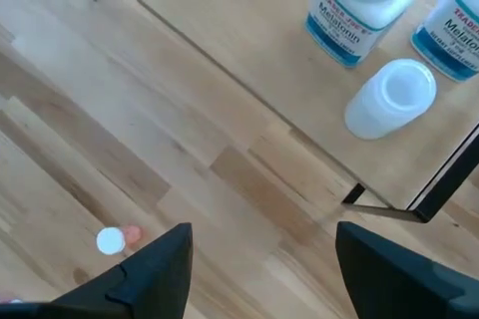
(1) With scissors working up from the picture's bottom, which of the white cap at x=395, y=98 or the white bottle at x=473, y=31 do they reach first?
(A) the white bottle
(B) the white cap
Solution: (B)
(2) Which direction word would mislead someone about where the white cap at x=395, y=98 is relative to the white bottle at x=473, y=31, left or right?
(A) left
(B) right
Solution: (B)
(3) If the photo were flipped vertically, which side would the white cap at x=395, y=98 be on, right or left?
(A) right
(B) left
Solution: (A)
